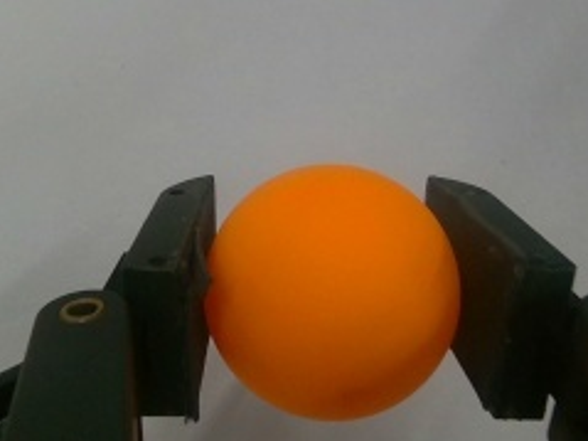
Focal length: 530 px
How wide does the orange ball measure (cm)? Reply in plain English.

Roughly 4.1 cm.

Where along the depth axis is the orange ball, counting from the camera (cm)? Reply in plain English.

It's 8.0 cm away.

